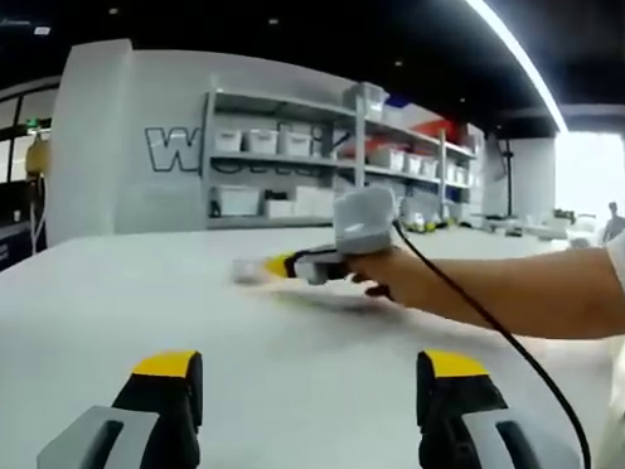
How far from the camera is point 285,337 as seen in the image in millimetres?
257

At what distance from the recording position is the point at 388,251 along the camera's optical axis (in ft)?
0.978

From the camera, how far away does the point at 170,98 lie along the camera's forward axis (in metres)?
2.242

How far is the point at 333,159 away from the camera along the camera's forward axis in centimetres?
279.1

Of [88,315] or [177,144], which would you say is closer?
[88,315]

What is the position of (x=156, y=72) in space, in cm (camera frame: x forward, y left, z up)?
(209.2, 163.3, 171.7)

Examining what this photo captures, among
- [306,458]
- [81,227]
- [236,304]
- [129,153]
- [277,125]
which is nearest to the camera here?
[306,458]

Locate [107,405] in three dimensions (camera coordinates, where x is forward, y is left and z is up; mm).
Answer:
(116, 143, -120)

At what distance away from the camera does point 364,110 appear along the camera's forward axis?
289.1cm

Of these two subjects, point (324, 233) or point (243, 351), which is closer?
point (243, 351)

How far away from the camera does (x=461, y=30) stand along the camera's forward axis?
2.019 metres

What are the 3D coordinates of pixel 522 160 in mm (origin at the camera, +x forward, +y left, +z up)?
(4021, -4232, 1494)

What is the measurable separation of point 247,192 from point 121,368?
2.385 metres

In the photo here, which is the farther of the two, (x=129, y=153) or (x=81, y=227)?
(x=129, y=153)

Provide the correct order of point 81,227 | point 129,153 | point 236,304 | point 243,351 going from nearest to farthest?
point 243,351 → point 236,304 → point 81,227 → point 129,153

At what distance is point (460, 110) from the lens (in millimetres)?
4132

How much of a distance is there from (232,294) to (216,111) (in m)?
2.686

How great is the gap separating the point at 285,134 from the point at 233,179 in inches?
29.77

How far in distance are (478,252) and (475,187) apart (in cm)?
459.5

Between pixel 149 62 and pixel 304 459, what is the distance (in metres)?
3.236

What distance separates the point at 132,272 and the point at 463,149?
495.2 cm

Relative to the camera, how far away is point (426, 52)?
2617mm

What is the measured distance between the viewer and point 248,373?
0.191 metres
